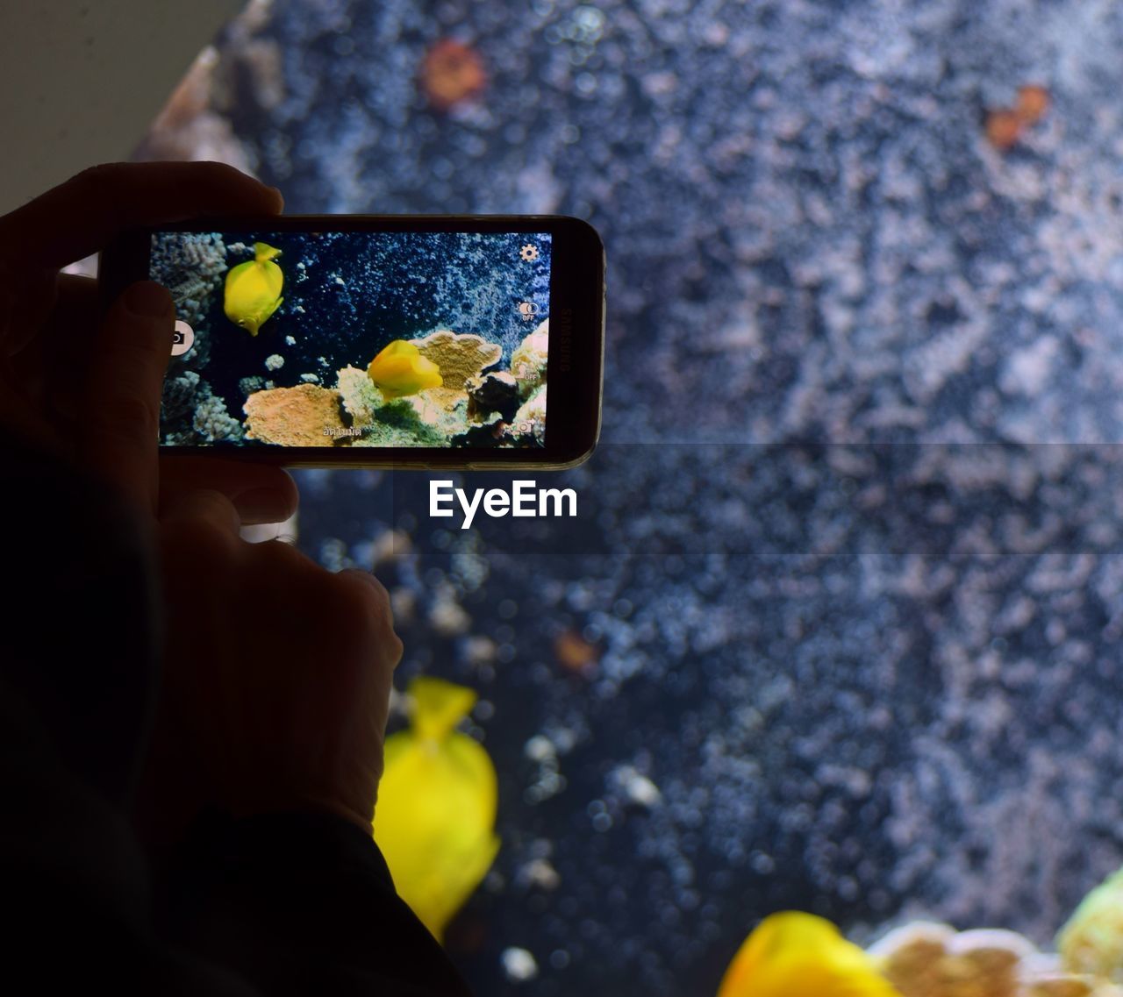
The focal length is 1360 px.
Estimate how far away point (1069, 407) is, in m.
0.481
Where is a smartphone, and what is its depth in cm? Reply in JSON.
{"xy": [377, 340], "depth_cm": 38.1}
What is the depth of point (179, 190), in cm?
36.9
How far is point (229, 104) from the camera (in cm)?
50.8
